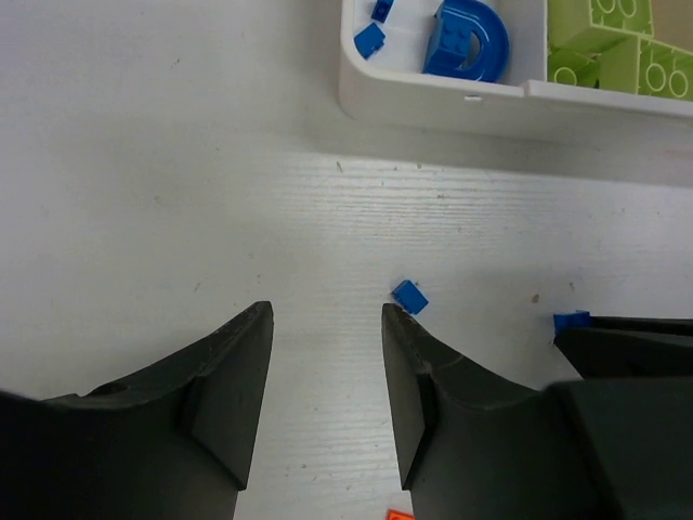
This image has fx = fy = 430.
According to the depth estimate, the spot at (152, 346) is 19.6 cm from the camera.
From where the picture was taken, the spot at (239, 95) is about 20.8 cm away.
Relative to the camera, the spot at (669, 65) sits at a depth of 20.5 cm.
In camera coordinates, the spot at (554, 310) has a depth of 23.8 cm.
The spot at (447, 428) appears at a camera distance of 6.3 cm.
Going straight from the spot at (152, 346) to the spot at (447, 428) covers 17.1 cm.
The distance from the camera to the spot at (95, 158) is 19.4 cm.
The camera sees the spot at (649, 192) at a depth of 25.4 cm.
